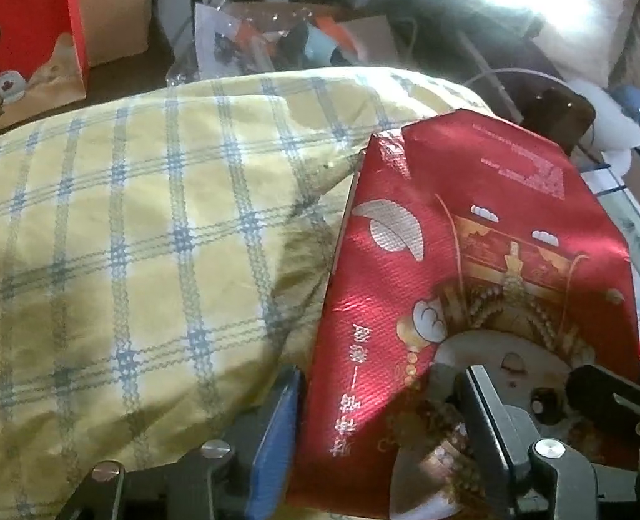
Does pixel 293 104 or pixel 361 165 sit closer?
pixel 361 165

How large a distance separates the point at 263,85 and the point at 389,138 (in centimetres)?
10.3

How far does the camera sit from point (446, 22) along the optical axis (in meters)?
0.488

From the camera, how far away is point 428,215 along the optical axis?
143 millimetres

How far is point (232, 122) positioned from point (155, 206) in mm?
65

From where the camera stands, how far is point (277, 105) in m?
0.206

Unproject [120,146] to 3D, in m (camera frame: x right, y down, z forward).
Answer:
(-0.105, -0.058, 0.175)

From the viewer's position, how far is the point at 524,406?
11.5 centimetres

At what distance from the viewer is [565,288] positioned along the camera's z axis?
14.3 cm

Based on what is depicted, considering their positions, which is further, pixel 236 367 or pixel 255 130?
pixel 255 130

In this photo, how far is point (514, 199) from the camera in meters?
0.159

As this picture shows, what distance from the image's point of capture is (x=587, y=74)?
700 millimetres

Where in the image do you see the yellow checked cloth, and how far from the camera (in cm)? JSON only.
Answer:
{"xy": [103, 263], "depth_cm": 14.3}

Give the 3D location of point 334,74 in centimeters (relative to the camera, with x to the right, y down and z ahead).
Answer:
(0.6, -11.9, 22.8)

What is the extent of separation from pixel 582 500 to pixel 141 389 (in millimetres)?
133

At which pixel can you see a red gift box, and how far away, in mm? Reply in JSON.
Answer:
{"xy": [465, 274], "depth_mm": 136}

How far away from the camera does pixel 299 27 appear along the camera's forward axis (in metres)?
0.513

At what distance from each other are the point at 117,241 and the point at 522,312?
0.169 meters

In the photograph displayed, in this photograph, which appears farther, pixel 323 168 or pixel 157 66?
pixel 157 66
